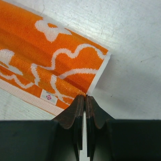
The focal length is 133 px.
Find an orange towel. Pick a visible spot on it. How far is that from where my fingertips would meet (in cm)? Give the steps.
Where the fingertips would meet: pixel (82, 96), depth: about 14.9 cm
Orange towel: pixel (46, 50), depth: about 18.8 cm
Forward = object depth - fingertip depth = 18.8 - 14.9 = 3.9 cm
Right of the fingertips: about -5.3 cm
Down from the fingertips: about -6.1 cm
Total distance = sqrt(forward^2 + right^2 + down^2) = sqrt(3.9^2 + (-5.3)^2 + (-6.1)^2) = 9.0 cm
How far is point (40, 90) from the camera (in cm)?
22.1
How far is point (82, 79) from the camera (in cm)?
17.8
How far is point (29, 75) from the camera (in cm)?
16.6
